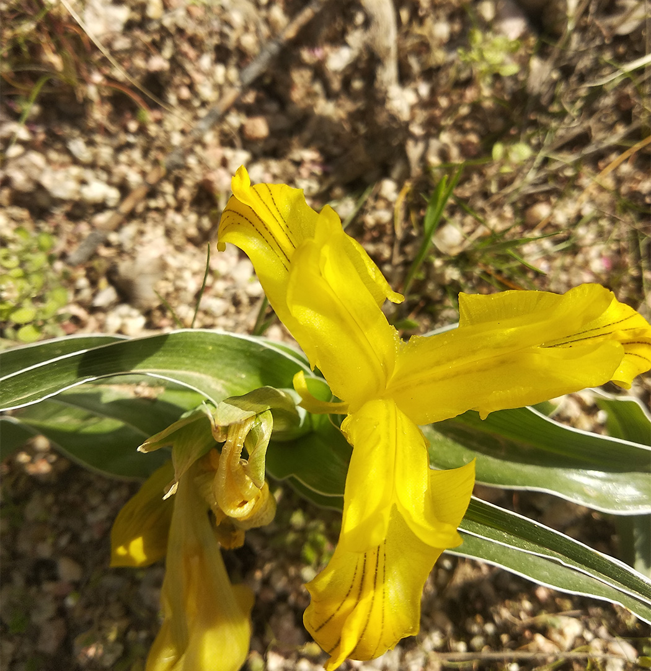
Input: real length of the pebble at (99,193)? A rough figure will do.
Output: 1cm
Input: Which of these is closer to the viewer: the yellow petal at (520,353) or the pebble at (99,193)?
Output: the yellow petal
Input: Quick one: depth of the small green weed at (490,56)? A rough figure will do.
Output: 16cm
